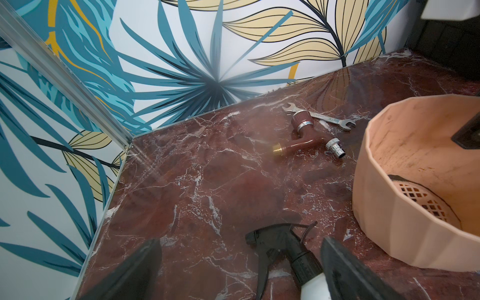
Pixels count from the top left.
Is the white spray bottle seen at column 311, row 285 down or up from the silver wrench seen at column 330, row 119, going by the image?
down
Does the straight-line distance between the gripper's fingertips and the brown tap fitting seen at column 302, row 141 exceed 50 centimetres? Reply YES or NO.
NO
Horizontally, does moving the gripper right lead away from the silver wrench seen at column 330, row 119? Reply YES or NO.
NO
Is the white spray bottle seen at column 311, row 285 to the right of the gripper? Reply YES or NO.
YES
